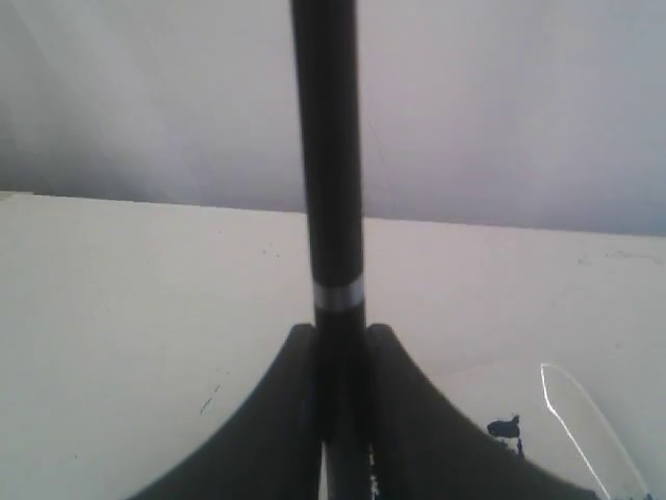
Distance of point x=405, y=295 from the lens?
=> 18.5 in, roughly.
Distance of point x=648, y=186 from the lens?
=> 19.3 in, roughly.
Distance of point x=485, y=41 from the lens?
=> 18.3 in, roughly.
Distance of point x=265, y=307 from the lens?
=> 20.2 in, roughly.
